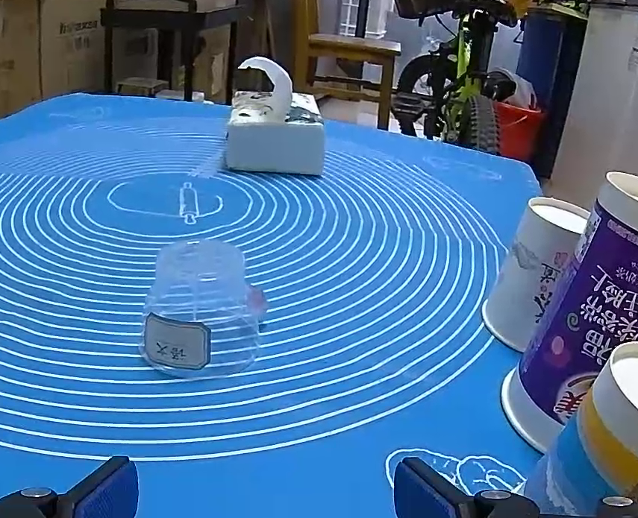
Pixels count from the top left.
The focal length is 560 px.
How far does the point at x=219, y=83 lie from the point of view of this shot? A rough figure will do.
168 centimetres
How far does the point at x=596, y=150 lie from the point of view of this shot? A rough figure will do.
146 centimetres
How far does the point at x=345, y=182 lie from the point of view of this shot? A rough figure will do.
51 centimetres
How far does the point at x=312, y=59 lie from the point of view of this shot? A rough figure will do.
202 centimetres
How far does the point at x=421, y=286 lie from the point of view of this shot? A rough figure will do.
36 centimetres
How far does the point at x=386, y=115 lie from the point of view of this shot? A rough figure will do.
204 centimetres
